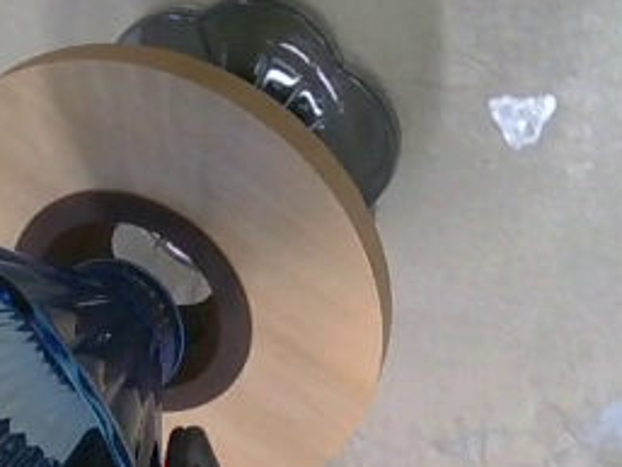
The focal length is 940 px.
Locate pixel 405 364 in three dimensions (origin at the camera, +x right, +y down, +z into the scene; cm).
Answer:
(3.1, 4.5, 32.4)

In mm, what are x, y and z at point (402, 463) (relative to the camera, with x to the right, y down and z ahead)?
(33, 84, 345)

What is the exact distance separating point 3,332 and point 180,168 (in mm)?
50

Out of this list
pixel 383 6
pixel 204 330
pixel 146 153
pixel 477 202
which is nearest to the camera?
pixel 146 153

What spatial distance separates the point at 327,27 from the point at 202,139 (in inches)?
3.75

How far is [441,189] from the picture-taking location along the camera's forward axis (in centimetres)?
29.0

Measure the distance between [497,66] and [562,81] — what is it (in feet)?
0.06

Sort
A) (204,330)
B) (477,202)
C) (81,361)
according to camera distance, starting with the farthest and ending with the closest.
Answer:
(477,202) > (204,330) > (81,361)

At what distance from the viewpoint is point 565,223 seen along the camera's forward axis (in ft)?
0.94

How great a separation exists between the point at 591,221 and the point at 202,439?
180mm

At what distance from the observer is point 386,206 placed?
29.8 cm

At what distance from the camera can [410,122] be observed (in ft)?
0.93

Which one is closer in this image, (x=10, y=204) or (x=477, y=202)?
(x=10, y=204)

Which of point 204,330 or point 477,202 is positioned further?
point 477,202

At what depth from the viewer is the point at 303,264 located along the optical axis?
0.658 feet

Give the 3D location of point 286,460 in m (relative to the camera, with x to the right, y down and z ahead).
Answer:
(-0.006, 0.056, 0.228)

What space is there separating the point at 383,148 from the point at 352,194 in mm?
82

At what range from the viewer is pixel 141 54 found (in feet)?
0.64

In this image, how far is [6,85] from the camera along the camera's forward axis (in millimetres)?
198

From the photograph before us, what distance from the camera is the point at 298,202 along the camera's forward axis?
0.637 ft

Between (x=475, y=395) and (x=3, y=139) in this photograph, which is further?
(x=475, y=395)

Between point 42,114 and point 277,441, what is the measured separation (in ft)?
0.31

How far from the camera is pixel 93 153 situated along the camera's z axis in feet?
0.66
